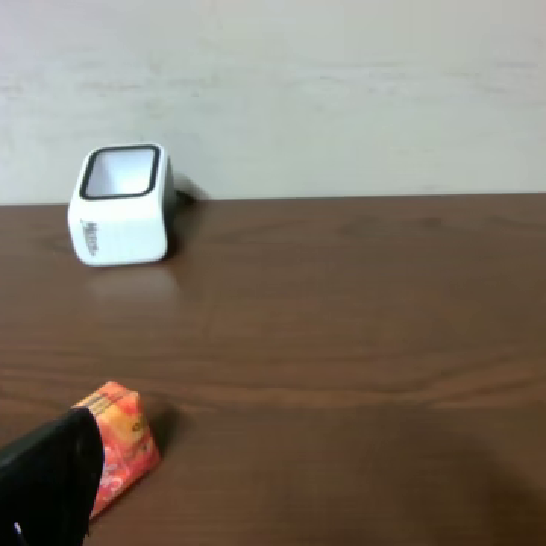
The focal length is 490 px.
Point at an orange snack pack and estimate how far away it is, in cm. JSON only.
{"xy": [112, 404], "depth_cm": 24.8}
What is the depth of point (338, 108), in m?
0.537
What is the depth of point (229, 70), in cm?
51.8
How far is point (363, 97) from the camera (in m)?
0.531
